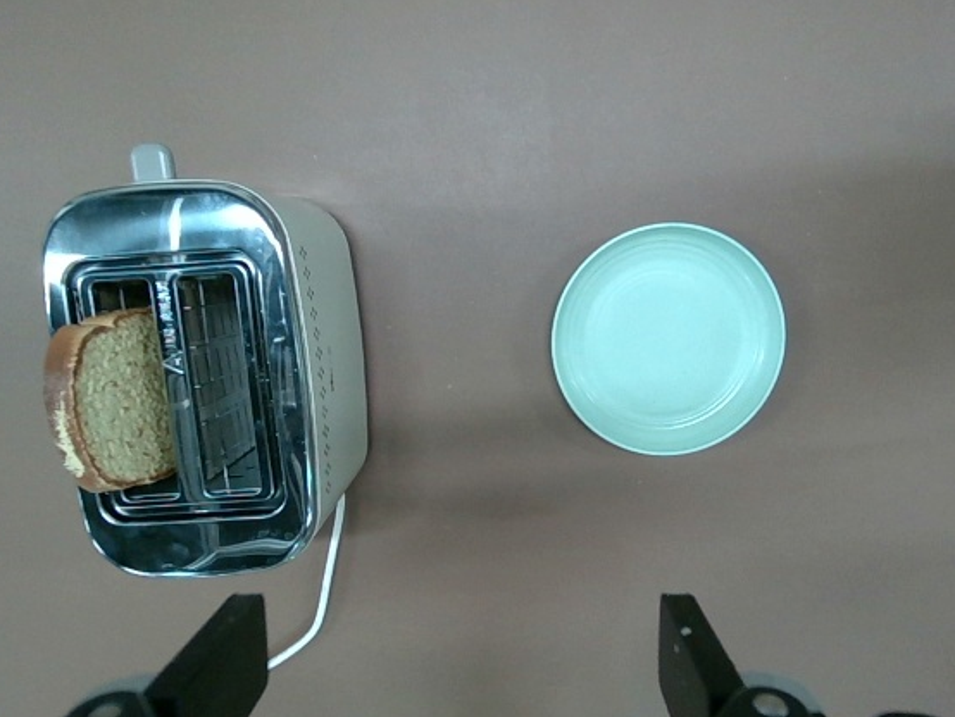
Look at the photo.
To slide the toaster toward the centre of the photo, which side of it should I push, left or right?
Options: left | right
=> left
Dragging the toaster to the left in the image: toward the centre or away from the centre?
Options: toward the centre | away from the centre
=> away from the centre
